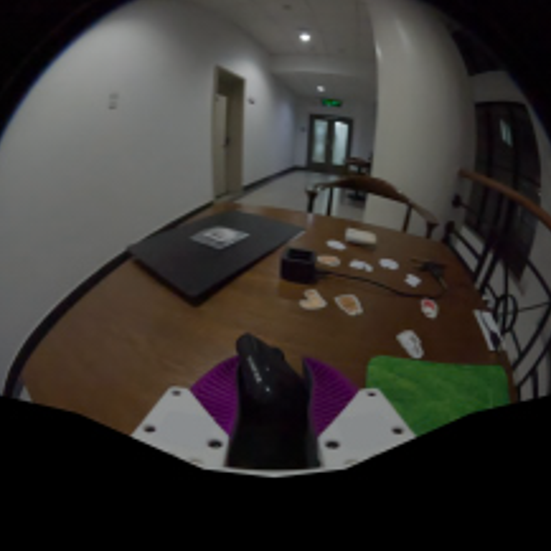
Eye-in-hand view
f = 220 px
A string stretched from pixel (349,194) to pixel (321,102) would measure 340 centimeters.
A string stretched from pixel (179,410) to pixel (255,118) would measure 416 centimeters.
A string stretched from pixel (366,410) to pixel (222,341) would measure 18 centimeters.
